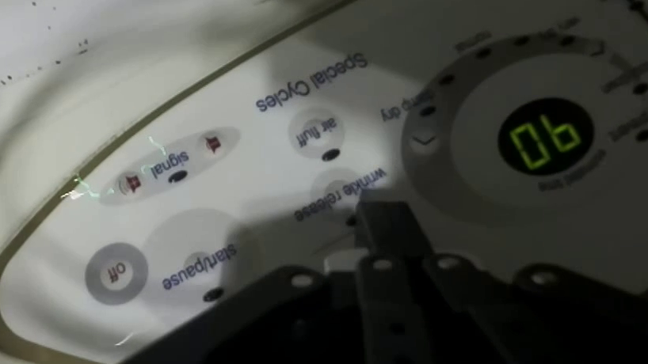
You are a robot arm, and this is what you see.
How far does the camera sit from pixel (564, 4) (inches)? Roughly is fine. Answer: The camera is 9 inches from pixel (564, 4).
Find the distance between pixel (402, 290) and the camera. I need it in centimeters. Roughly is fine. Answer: Depth: 12 centimeters.
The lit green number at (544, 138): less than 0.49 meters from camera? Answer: Yes
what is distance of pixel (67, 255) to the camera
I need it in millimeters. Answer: Somewhere near 177 millimeters.
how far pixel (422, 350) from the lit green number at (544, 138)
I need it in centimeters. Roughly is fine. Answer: Just about 13 centimeters.
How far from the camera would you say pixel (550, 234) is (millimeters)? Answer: 189 millimeters or so.
